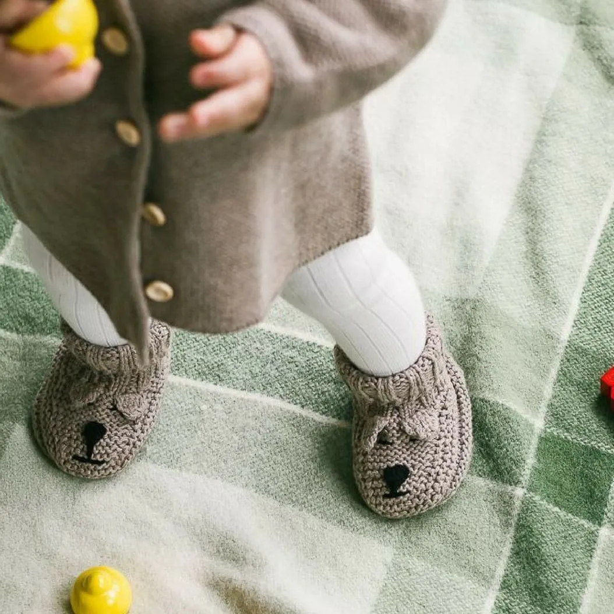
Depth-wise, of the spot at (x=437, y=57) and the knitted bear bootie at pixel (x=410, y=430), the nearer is the knitted bear bootie at pixel (x=410, y=430).
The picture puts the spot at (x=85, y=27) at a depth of 0.588 metres.
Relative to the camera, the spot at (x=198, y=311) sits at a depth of 0.679 metres.
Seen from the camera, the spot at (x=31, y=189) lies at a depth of 0.688 metres.
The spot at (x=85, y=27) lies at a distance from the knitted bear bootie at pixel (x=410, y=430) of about 0.362 metres.
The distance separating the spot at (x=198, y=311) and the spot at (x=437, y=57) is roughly 0.441 metres.
